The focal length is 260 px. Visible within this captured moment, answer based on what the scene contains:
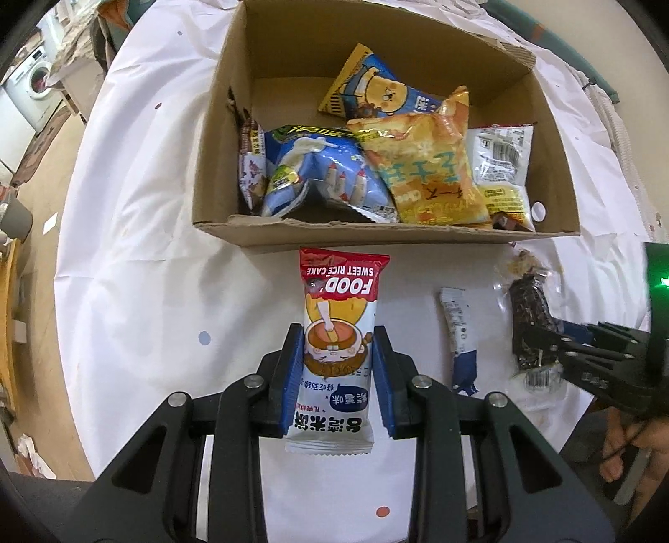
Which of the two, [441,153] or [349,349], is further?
[441,153]

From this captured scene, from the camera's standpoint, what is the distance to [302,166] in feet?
0.473

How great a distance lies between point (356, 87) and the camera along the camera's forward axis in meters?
0.170

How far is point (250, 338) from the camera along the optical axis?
17.0 centimetres

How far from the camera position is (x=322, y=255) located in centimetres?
12.1

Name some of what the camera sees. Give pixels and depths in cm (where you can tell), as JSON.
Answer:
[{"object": "cardboard box", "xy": [376, 235]}, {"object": "rice cake packet", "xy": [336, 334], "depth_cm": 11.0}]

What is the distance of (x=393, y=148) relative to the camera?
5.83 inches

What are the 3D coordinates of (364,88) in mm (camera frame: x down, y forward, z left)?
(-142, 168, -23)

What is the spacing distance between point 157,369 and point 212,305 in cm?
7.1

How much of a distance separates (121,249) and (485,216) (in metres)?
0.304

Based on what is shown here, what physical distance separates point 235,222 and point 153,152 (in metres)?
0.206

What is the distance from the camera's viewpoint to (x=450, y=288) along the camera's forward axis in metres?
0.198

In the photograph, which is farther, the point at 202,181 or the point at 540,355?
the point at 540,355

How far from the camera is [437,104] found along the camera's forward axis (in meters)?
0.168

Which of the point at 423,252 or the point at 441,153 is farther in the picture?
the point at 423,252

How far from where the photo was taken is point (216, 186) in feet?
0.391

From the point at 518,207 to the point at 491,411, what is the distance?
6.26 inches

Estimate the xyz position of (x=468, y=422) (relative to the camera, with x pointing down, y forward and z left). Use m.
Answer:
(0.048, 0.062, -0.041)
